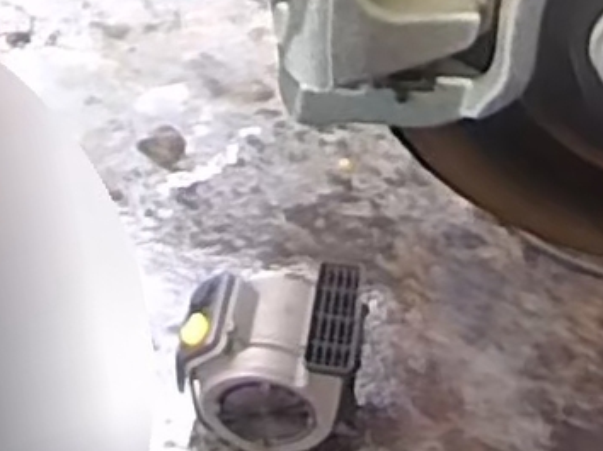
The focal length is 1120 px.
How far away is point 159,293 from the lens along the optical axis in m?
2.182

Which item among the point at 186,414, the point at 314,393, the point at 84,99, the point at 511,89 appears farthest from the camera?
the point at 84,99

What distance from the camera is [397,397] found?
6.653ft

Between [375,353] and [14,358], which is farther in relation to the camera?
[375,353]

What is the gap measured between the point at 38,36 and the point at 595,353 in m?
1.609

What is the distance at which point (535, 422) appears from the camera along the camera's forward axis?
1.988 metres

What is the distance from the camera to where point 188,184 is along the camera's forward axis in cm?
242.7

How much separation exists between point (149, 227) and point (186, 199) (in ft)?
0.368

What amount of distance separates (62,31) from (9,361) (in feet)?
3.994

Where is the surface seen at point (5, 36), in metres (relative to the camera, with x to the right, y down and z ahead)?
(-0.751, -0.479, 2.841)

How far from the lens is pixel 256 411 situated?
1.827 metres

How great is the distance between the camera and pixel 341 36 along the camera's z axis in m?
0.319

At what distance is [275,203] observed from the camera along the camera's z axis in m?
2.381

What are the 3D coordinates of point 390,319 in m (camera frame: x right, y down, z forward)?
(0.171, 0.180, 2.152)

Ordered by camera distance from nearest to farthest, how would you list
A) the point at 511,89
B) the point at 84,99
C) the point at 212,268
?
the point at 511,89
the point at 212,268
the point at 84,99

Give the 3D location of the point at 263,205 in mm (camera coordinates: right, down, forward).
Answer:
(-82, -43, 2378)

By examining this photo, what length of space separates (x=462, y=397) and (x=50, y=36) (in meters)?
1.473

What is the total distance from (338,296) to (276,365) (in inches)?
6.34

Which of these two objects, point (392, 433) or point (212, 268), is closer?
point (392, 433)

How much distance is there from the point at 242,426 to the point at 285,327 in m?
0.185

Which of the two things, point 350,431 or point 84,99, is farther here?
point 84,99

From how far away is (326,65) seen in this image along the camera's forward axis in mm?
328

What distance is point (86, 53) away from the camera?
2858 millimetres
